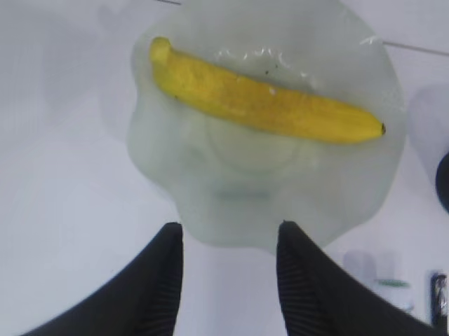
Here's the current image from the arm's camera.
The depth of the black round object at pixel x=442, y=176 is 33.1 centimeters.
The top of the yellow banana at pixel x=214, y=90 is 3.1 centimeters above the work surface.
